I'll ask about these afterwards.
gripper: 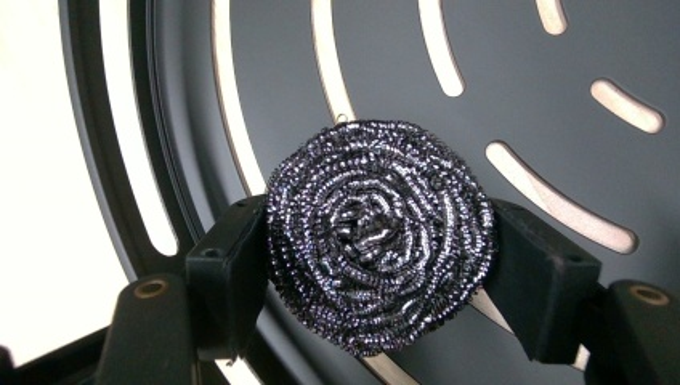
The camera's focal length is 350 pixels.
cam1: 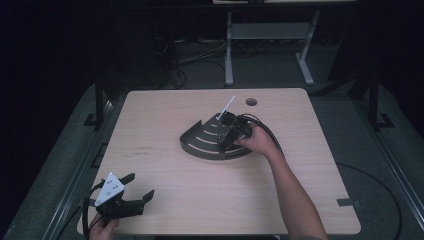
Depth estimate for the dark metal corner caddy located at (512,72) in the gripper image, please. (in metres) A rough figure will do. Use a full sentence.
The camera is separated from the dark metal corner caddy located at (512,72) in the gripper image by 0.12 m.
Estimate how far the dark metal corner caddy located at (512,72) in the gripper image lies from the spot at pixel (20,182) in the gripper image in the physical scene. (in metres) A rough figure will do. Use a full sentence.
The segment joining the spot at pixel (20,182) in the gripper image and the dark metal corner caddy located at (512,72) in the gripper image has a length of 0.20 m.
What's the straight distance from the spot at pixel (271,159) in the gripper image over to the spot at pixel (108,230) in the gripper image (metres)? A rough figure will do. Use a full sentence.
Taking depth into account, the spot at pixel (271,159) in the gripper image and the spot at pixel (108,230) in the gripper image are 0.07 m apart.
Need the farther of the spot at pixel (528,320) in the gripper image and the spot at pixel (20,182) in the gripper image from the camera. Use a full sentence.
In terms of distance to the camera, between the spot at pixel (528,320) in the gripper image and the spot at pixel (20,182) in the gripper image the larger belongs to the spot at pixel (20,182) in the gripper image.
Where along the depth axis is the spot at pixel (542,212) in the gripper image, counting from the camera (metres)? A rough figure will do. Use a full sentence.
The image puts the spot at pixel (542,212) in the gripper image at a depth of 0.12 m.
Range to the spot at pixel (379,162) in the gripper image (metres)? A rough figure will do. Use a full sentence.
The z-distance from the camera to the spot at pixel (379,162) in the gripper image is 0.08 m.
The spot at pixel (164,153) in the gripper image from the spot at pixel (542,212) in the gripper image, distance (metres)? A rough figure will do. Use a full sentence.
A straight line from the spot at pixel (164,153) in the gripper image to the spot at pixel (542,212) in the gripper image would be 0.14 m long.
